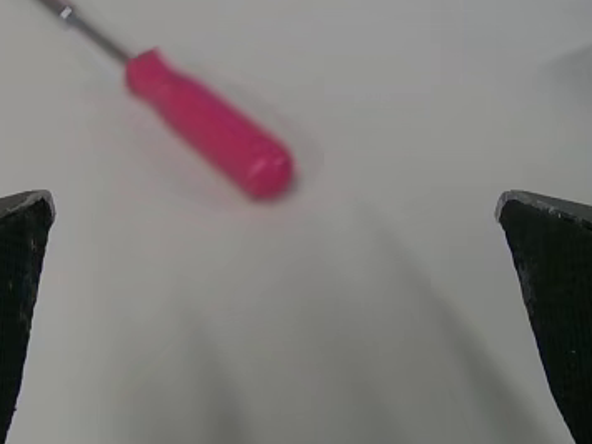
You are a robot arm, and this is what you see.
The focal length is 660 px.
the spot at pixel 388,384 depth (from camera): 7.7 inches
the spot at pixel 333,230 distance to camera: 9.1 inches
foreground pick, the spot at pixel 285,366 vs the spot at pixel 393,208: the spot at pixel 285,366
